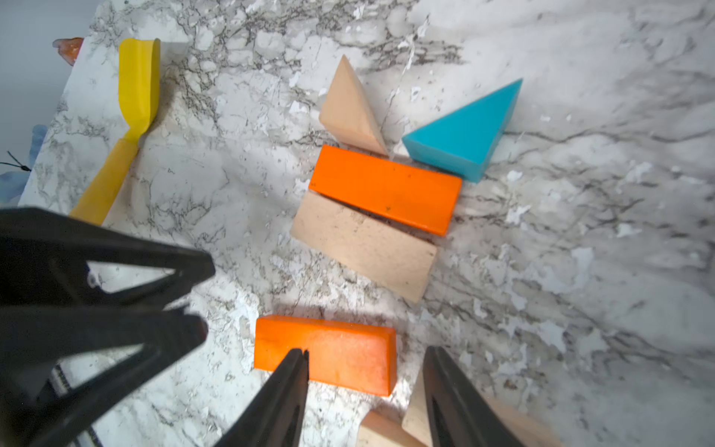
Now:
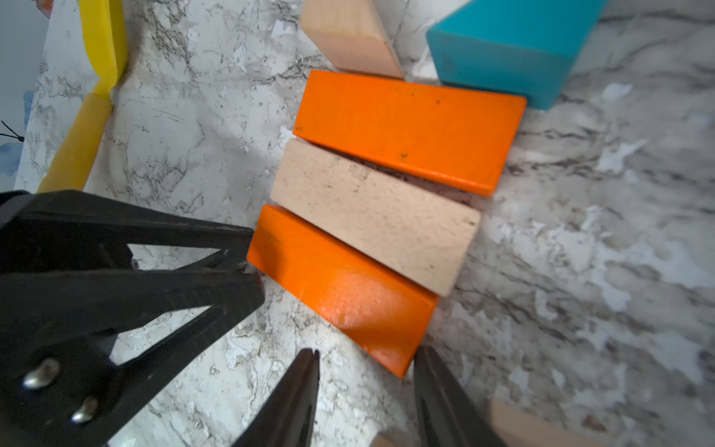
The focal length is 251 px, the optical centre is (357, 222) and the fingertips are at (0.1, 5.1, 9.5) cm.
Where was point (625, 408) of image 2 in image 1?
[526, 372]
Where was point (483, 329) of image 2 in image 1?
[442, 326]
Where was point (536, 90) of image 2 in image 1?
[468, 173]
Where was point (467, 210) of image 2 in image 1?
[429, 246]
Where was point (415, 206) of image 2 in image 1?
[395, 242]
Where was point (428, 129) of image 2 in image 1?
[403, 192]
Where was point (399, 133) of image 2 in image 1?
[384, 194]
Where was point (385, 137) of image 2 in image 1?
[375, 195]
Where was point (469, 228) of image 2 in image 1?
[430, 257]
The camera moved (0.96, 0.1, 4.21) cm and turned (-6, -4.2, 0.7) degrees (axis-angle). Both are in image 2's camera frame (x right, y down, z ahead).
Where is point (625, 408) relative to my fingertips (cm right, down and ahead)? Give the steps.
Match in image 1: (526, 372)
Lens distortion: small
Without the rotation = (526, 372) rotated by (6, 4.2, -0.7) degrees = (545, 343)
Shift in x = 545 - 625 = -80 px
Pixels from centre = 545 - 357 = 188 px
Depth = (focal length * move right - pixels from centre * move ahead) / shift = (251 * 0.96 - 188 * 4.21) / (-80) = (240.96 - 791.48) / (-80) = -550.52 / (-80) = 6.9 cm
Right of the camera ≈ 7.4 cm
Down from the camera ≈ 4.8 cm
From the fingertips = (right, down, depth) - fingertips = (7.4, 4.8, 6.9) - (0.1, 5.1, 9.5) = (7.3, -0.3, -2.6) cm
Would closing now pinch that exact spot? no
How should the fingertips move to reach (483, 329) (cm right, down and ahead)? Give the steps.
Match in image 1: (442, 326)
Lens distortion: small, but non-square pixels can throw off triangulation
Depth ≈ 8.7 cm
Right of the camera ≈ 4.4 cm
Down from the camera ≈ 3.5 cm
From the fingertips = (right, down, depth) - fingertips = (4.4, 3.5, 8.7) - (0.1, 5.1, 9.5) = (4.3, -1.6, -0.8) cm
Would closing now pinch that exact spot? no
